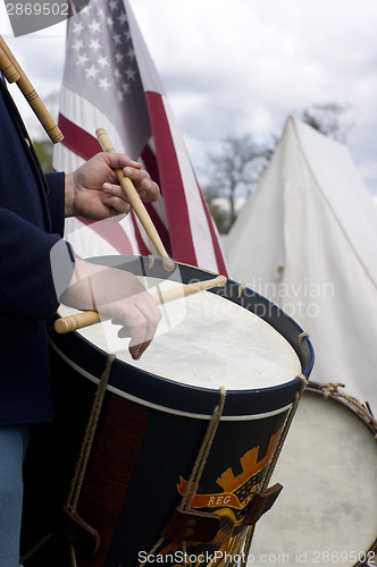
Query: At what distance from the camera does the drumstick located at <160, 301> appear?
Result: roughly 61.7 in
